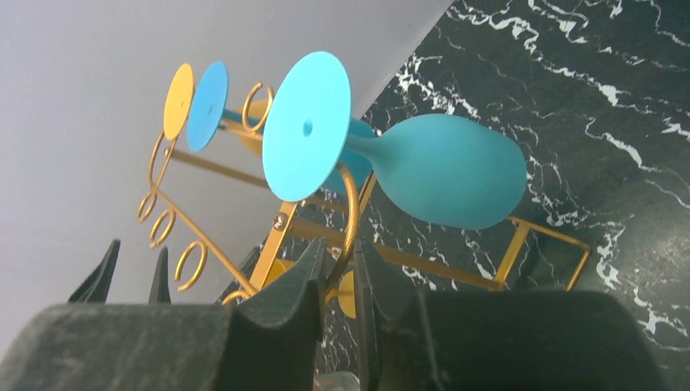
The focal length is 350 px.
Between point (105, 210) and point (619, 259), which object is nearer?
point (619, 259)

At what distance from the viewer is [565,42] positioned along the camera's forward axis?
42.6 cm

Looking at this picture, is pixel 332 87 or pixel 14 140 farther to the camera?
pixel 14 140

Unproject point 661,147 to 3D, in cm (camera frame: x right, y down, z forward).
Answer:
(30.8, -5.0, 34.0)

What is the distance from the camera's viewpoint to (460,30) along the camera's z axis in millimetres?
544

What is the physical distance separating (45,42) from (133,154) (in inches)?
7.07

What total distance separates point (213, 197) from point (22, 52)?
334 millimetres

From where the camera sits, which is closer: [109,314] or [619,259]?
[109,314]

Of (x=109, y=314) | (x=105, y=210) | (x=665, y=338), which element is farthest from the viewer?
(x=105, y=210)

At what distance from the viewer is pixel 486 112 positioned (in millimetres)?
481

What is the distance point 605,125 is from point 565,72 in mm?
84

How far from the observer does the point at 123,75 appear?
473 mm

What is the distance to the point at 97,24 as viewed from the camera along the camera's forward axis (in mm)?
425

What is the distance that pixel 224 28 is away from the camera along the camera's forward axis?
479mm

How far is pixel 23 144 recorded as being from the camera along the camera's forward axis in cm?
48.5

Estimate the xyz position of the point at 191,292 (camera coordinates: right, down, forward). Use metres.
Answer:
(-0.368, 0.222, 0.839)

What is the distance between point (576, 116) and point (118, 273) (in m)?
0.829

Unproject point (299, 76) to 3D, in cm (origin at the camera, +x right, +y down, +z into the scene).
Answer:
(-2.3, -6.1, 17.6)

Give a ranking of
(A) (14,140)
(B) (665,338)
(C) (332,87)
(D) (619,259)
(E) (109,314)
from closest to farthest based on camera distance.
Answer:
(E) (109,314), (C) (332,87), (B) (665,338), (D) (619,259), (A) (14,140)

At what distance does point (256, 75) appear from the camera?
0.543 metres

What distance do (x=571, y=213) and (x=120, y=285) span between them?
2.694ft

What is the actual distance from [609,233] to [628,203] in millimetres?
34

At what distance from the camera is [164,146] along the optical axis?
0.560 meters
